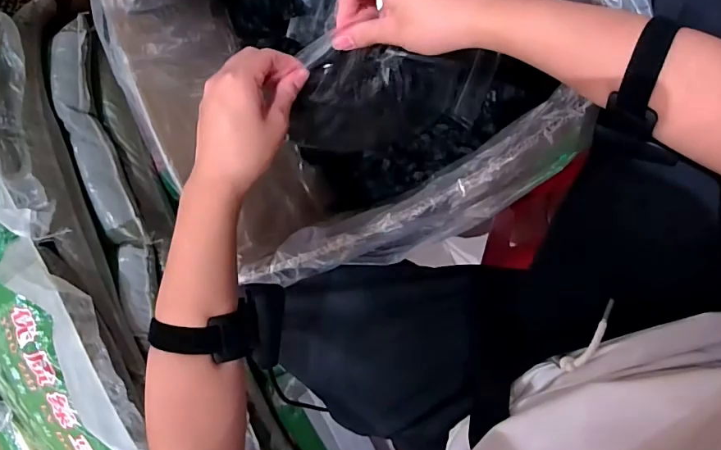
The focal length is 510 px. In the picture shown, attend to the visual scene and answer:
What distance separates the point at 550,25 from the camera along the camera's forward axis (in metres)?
0.287

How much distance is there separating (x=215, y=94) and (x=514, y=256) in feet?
1.457

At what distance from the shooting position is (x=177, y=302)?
0.354m

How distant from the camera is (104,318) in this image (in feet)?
2.140

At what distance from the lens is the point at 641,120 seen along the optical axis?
0.280 meters

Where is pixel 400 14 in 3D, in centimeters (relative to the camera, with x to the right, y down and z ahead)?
(2.8, -15.1, 33.9)

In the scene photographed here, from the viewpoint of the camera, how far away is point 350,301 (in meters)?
0.540

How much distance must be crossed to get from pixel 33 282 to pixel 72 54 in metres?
0.376

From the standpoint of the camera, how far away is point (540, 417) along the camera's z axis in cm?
30.9

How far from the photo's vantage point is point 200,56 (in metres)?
0.621

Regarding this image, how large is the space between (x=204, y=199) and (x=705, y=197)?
380 millimetres

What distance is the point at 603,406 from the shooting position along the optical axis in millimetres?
286

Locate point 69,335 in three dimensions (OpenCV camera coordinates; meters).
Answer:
(-0.387, 0.155, 0.581)

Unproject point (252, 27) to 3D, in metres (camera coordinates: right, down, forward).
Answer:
(-0.169, -0.298, 0.716)

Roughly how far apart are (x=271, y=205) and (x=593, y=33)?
461 millimetres

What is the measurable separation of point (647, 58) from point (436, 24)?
14.8 centimetres

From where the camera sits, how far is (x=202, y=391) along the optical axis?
0.343m
